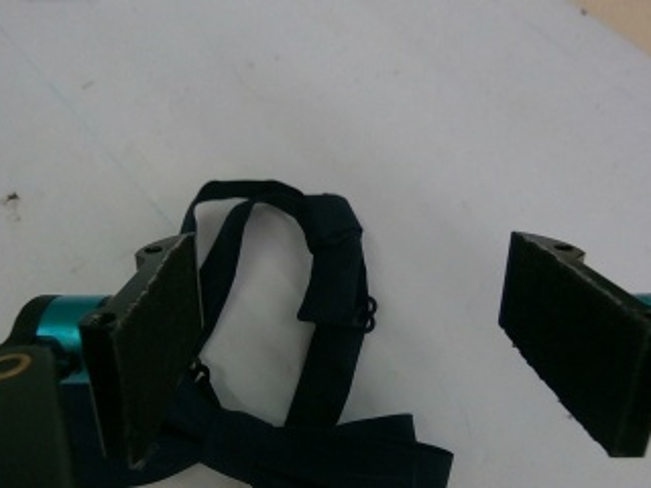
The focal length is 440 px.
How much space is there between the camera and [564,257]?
3.46 inches

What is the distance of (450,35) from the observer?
0.659ft

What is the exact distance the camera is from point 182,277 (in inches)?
3.63

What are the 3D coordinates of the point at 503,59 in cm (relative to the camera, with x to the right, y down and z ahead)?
(7.8, -8.1, 19.8)

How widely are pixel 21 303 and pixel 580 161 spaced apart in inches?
8.70

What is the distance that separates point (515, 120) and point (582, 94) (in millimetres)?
34

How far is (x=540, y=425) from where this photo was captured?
14.9cm

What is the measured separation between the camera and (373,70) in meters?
0.19

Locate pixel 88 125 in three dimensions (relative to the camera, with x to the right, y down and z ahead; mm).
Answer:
(-98, -49, 177)

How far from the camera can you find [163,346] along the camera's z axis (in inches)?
3.20

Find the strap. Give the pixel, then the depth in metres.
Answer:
(328, 295), 0.141 metres

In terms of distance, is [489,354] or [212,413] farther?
[489,354]

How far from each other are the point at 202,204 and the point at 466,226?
0.333ft

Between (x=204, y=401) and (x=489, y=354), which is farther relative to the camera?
(x=489, y=354)

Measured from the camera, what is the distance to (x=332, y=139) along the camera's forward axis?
18.1 centimetres

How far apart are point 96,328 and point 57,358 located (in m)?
0.01

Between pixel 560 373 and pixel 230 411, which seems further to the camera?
pixel 230 411

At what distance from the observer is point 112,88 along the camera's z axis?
0.602ft
